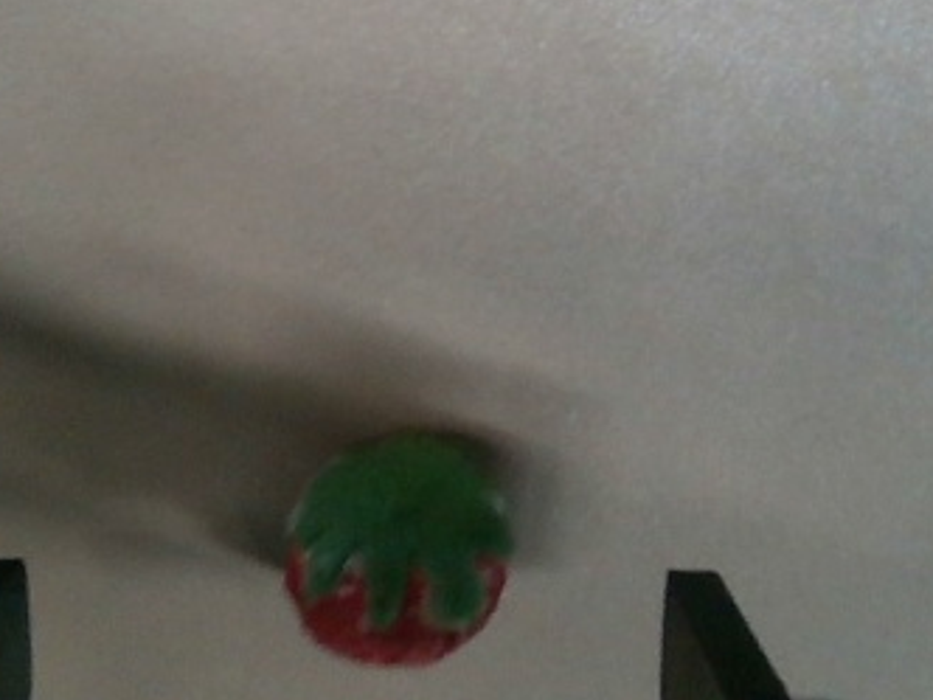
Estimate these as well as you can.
**How do I reposition the tool tip sideways and up or down so it's aimed at the small red strawberry? Report lengths in cm.**
right: 0.8, up: 2.3

